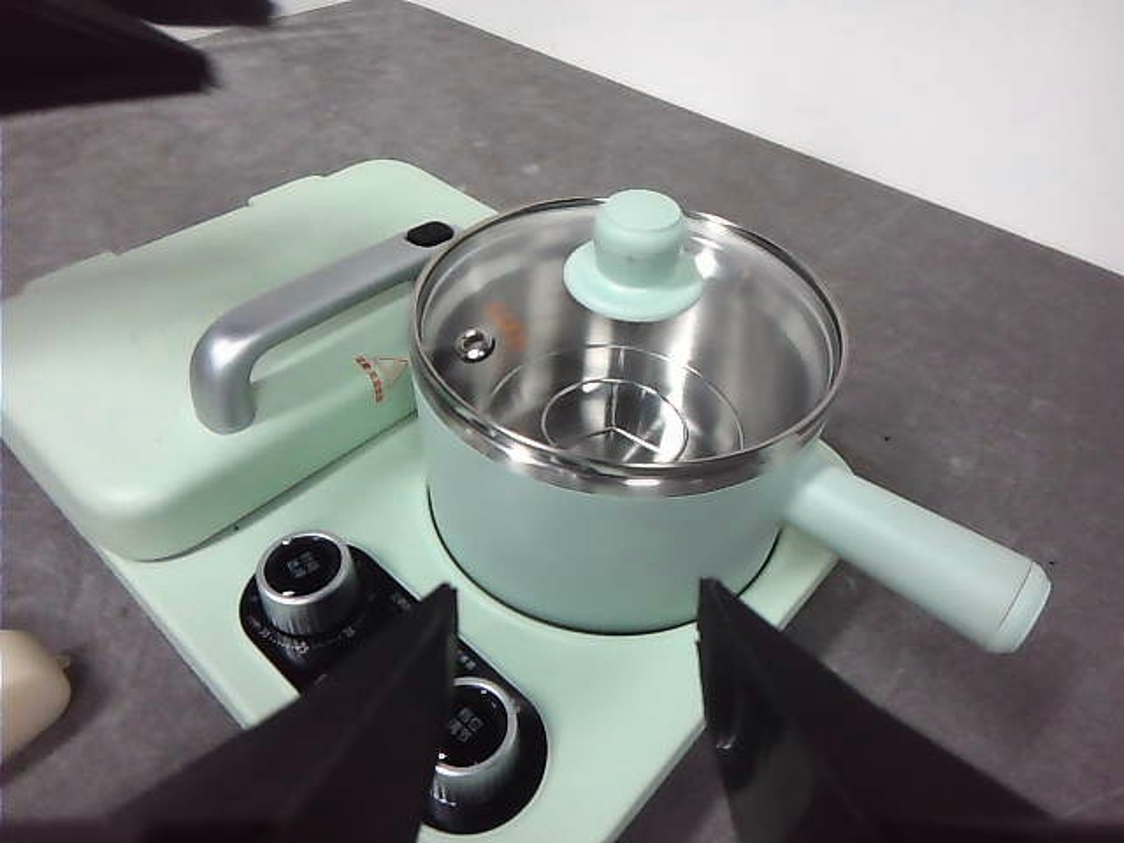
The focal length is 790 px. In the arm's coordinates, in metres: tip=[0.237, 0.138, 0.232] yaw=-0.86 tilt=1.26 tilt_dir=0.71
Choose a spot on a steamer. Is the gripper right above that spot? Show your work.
Steamer: at (633, 404)
Going straight down, the gripper lands: below the picture
Error right in the picture ≈ 0.023 m
Error up in the picture ≈ 0.170 m
Picture right, in the arm's axes = (cos(yaw), sin(yaw)) = (cos(-0.86), sin(-0.86)) = (0.652, -0.758)
Picture up, in the arm's axes = (-sin(yaw), cos(yaw)) = (0.758, 0.652)
Move = error right × picture right + error up × picture up = 0.023 × (0.652, -0.758) + 0.170 × (0.758, 0.652) = (0.144, 0.093) m
New position = tip + move = (0.237, 0.138) + (0.144, 0.093) = (0.381, 0.231) m
Distance to move = √(0.144² + 0.093²) = 0.171 m
Lined up (within 0.02 m)? 0.171 ≥ 0.02, so no
